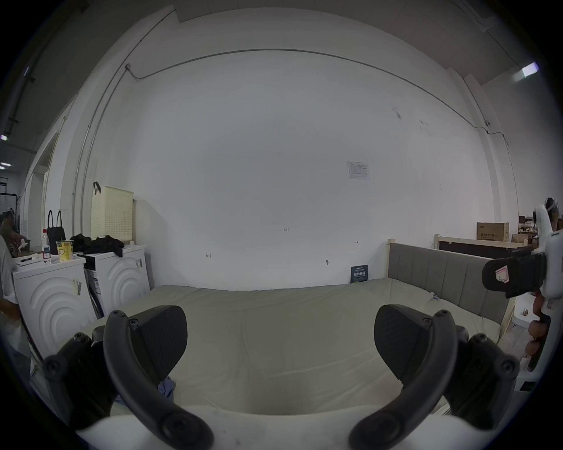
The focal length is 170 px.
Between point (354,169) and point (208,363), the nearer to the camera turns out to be point (208,363).
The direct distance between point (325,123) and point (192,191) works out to 134 centimetres.
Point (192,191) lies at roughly 125 centimetres from the camera.
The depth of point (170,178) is 124 centimetres.
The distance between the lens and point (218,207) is 127 centimetres.
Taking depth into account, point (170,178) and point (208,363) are 143 centimetres apart.
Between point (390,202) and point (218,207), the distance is 156 centimetres.
